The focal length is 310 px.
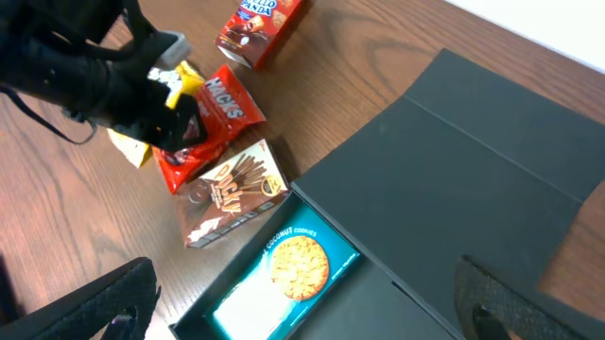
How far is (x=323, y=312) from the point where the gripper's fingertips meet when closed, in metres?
0.262

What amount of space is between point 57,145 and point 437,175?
2.042ft

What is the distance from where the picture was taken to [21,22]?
0.730ft

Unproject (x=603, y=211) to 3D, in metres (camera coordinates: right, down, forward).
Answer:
(0.276, 0.039, 0.276)

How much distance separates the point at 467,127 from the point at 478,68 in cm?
7.4

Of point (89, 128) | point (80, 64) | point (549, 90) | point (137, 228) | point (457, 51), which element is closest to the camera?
point (80, 64)

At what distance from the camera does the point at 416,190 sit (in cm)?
28.7

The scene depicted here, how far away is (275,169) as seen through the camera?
0.362 meters

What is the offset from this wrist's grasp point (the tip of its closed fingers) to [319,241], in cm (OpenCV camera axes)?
(1.9, 3.7, 20.9)

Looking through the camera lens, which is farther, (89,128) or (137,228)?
(89,128)

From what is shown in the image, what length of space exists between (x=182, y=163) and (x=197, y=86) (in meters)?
0.127

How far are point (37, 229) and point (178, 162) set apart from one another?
307mm

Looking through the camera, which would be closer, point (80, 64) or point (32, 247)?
point (80, 64)

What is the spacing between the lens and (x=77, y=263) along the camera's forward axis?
455 mm

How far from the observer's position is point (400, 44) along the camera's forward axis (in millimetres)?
387

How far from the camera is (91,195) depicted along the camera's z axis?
0.485m

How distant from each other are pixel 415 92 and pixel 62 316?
0.371m

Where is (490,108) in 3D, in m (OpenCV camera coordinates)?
(0.206, -0.065, 0.329)

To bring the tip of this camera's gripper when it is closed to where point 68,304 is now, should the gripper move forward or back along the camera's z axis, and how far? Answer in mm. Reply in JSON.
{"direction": "back", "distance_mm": 29}

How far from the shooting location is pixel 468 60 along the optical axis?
0.351 metres

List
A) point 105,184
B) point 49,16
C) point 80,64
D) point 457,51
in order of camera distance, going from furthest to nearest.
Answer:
point 105,184, point 457,51, point 80,64, point 49,16

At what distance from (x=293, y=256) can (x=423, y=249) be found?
0.122m

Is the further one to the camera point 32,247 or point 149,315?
point 32,247

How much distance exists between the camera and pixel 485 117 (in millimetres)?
328

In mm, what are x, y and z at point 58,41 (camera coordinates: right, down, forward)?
(-194, -103, 245)

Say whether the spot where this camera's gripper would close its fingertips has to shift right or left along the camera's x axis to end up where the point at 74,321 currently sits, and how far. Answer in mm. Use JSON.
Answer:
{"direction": "left", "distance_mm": 48}

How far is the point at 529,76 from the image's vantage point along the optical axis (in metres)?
0.328
